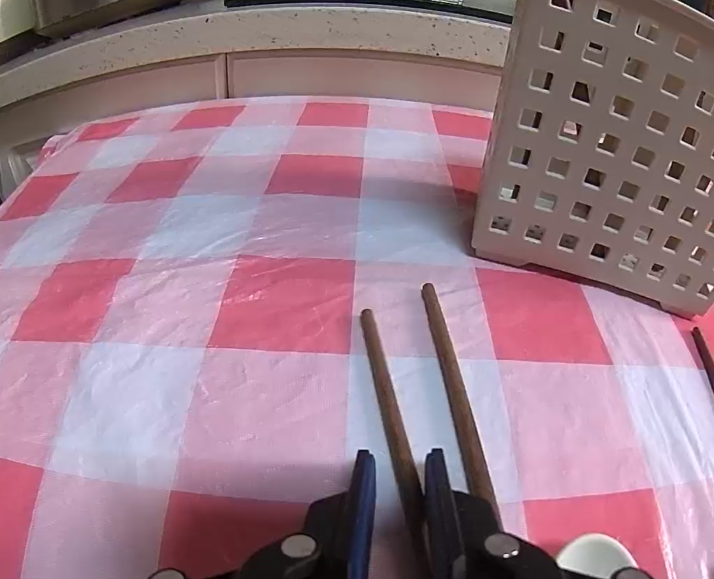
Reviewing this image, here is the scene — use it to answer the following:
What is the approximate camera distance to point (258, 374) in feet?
0.50

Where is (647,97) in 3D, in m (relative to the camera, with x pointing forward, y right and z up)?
(0.129, 0.109, 0.082)

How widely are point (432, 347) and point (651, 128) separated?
0.425ft

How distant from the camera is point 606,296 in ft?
0.64

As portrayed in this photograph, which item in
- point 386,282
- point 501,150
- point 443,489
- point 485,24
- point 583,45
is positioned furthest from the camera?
point 485,24

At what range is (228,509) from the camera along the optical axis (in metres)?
0.11

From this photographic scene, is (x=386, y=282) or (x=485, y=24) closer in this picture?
(x=386, y=282)

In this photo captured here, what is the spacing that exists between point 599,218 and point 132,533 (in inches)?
8.67

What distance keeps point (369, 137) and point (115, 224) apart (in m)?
0.19

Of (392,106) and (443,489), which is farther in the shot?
(392,106)

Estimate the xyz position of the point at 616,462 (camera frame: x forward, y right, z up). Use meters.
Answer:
(0.126, 0.094, -0.060)

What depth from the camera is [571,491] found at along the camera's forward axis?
0.390ft

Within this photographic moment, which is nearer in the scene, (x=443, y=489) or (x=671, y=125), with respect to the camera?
(x=443, y=489)

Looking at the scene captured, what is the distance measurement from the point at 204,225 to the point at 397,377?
0.14 m

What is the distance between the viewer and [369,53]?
0.35m

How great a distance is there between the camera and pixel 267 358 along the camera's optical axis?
0.16m

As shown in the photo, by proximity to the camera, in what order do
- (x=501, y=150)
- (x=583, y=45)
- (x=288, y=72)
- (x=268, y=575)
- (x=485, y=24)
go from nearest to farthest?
1. (x=268, y=575)
2. (x=583, y=45)
3. (x=501, y=150)
4. (x=485, y=24)
5. (x=288, y=72)

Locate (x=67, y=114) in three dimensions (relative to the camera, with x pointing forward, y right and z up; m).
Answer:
(0.376, -0.325, 0.210)

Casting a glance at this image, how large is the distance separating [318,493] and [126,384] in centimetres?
8.6

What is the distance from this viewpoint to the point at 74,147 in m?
0.33

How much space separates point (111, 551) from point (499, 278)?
0.638ft

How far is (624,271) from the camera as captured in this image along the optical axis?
184 mm

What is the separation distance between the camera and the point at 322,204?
239 mm
